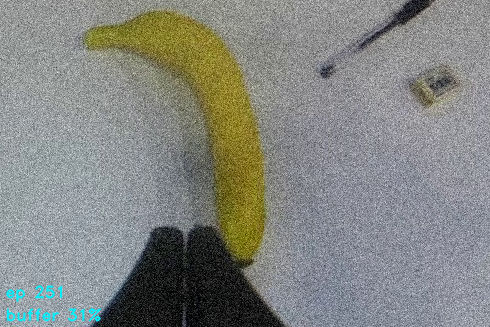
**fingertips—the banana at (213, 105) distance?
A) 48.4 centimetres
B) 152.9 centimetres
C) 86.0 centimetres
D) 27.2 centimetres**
D

